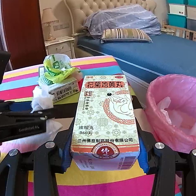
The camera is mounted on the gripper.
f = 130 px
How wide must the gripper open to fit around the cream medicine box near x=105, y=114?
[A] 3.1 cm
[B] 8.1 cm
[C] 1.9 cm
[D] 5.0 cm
[D] 5.0 cm
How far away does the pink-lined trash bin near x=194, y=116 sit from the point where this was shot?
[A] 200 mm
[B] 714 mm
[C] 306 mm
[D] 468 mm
[C] 306 mm
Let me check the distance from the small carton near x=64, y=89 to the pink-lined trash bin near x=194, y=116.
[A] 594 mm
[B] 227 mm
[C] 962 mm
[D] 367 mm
[D] 367 mm
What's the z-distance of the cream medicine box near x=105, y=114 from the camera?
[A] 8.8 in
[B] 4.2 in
[B] 4.2 in
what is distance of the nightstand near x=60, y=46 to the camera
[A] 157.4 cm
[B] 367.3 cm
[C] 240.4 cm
[A] 157.4 cm
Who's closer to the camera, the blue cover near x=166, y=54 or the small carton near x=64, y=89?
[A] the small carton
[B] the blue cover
[A] the small carton
